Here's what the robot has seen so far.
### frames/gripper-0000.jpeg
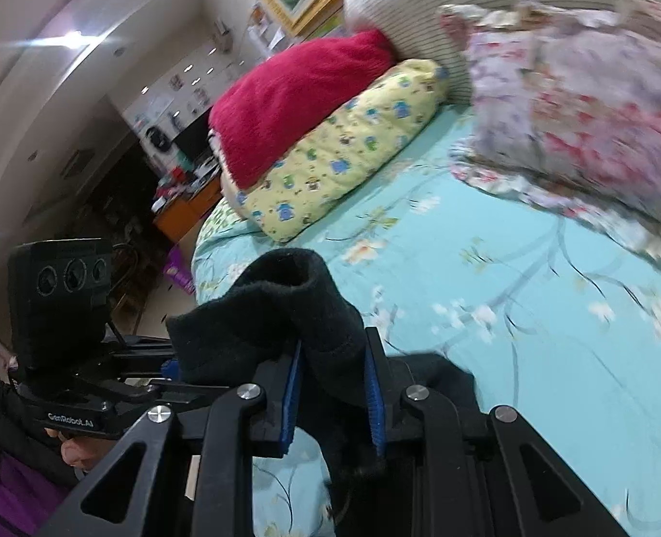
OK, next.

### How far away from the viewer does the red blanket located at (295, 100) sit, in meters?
Around 0.515m.

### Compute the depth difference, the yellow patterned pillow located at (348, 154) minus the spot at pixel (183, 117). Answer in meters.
Around -1.891m.

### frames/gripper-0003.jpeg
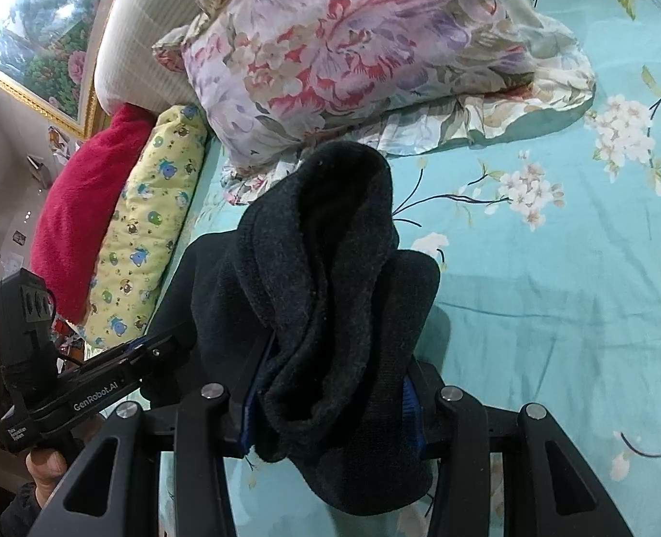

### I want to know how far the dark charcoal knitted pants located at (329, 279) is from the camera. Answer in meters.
Around 0.095m.

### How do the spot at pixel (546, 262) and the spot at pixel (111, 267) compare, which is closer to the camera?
The spot at pixel (546, 262).

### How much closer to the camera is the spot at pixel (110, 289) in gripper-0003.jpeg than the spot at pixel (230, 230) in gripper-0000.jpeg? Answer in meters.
0.279m.

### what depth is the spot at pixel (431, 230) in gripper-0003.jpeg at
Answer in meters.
Around 0.191m.

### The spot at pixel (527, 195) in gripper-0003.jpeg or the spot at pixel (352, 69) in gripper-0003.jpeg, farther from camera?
The spot at pixel (352, 69) in gripper-0003.jpeg.

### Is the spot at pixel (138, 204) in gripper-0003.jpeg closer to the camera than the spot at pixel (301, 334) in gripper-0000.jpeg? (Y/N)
N.

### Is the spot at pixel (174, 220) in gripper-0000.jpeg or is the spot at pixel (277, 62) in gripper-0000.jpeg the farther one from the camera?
The spot at pixel (174, 220) in gripper-0000.jpeg.

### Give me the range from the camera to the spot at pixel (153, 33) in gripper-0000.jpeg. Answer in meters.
Around 1.704m.

